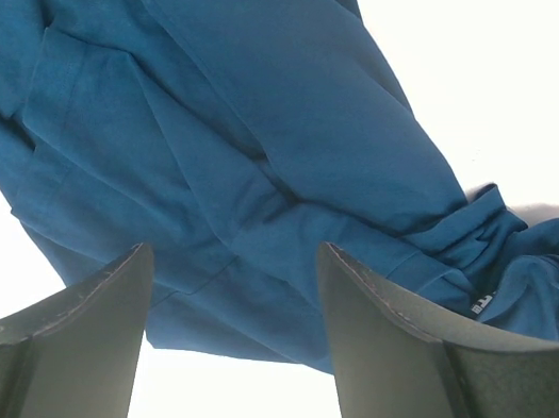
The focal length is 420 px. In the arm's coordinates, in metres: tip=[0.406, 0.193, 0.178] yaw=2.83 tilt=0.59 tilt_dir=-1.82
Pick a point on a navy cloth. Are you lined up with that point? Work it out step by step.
Navy cloth: at (211, 132)
Where the gripper would land: (242, 176)
Gap right in the picture ≈ -0.021 m
Gap up in the picture ≈ 0.030 m
Picture right, in the arm's axes = (cos(yaw), sin(yaw)) = (cos(2.83), sin(2.83)) = (-0.952, 0.307)
Picture up, in the arm's axes = (-sin(yaw), cos(yaw)) = (-0.307, -0.952)
Move = gap right × picture right + gap up × picture up = -0.021 × (-0.952, 0.307) + 0.030 × (-0.307, -0.952) = (0.011, -0.035) m
New position = tip + move = (0.406, 0.193) + (0.011, -0.035) = (0.417, 0.158) m
Length of the move = √(0.011² + (-0.035)²) = 0.037 m
Lined up (within 0.02 m)? 0.037 ≥ 0.02, so no
